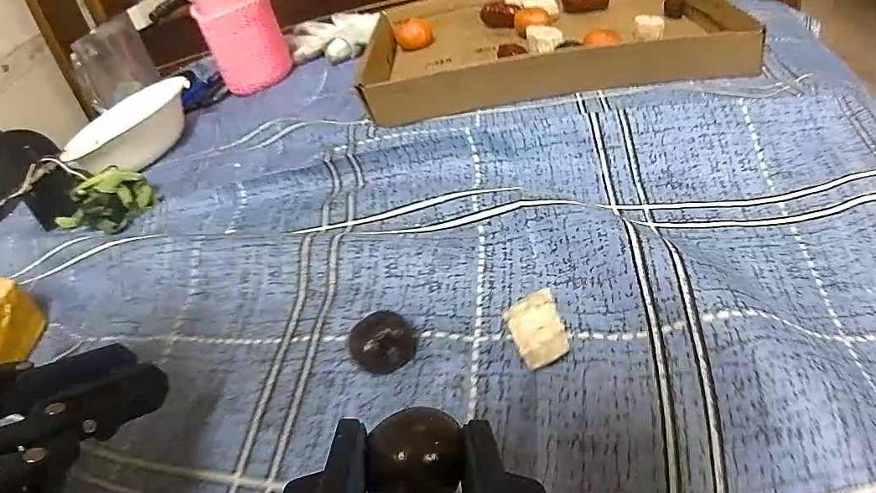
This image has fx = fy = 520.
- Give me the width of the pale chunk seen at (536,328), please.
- It's about 0.7 in across.
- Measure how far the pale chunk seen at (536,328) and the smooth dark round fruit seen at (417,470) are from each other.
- I get 3.1 in.
